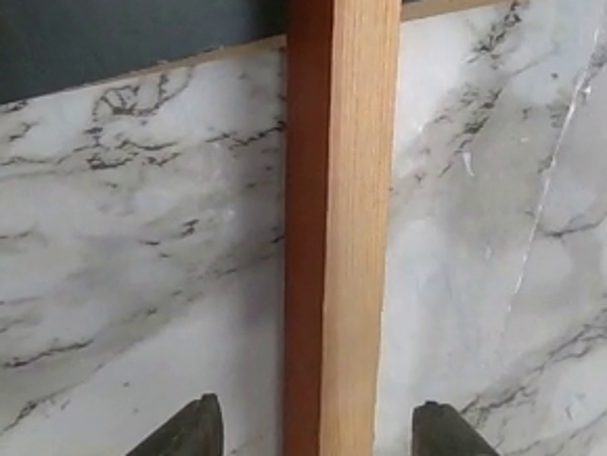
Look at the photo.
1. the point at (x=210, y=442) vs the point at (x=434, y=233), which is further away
the point at (x=434, y=233)
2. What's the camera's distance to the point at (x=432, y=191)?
19.8cm
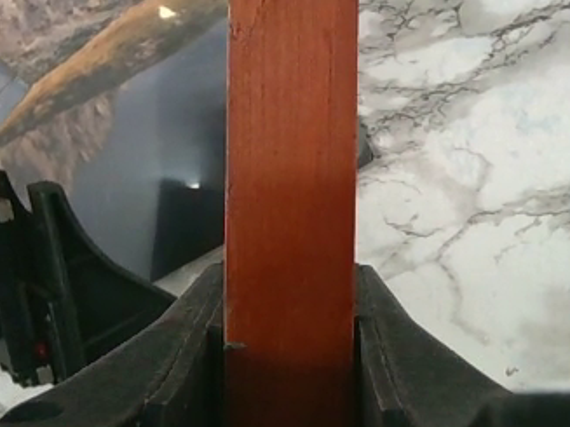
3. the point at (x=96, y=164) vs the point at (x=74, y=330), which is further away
the point at (x=96, y=164)
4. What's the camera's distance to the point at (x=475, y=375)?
8.5cm
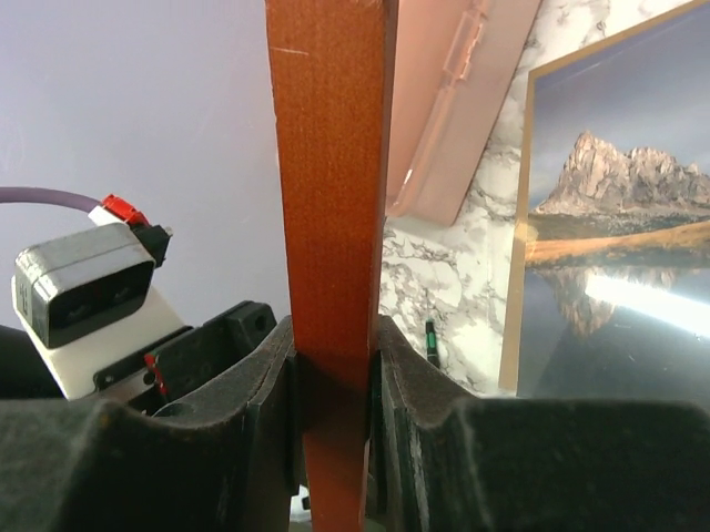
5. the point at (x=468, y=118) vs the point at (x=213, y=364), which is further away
the point at (x=468, y=118)
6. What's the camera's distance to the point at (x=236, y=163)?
63.7cm
